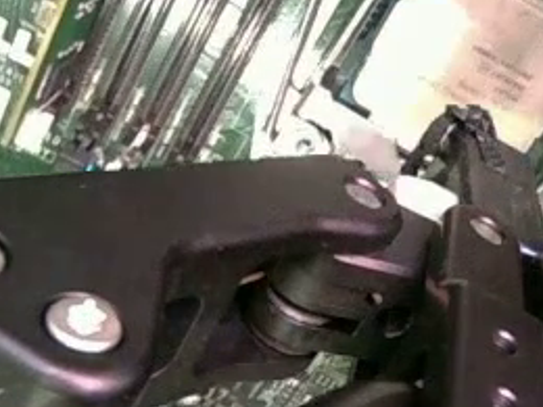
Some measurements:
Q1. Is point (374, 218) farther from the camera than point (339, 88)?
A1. No

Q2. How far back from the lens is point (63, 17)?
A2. 16.6 cm

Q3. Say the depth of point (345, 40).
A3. 18.8 cm

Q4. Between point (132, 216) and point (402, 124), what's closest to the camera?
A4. Point (132, 216)

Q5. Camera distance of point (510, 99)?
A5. 18.4 cm

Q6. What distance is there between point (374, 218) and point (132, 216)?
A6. 3.6 cm

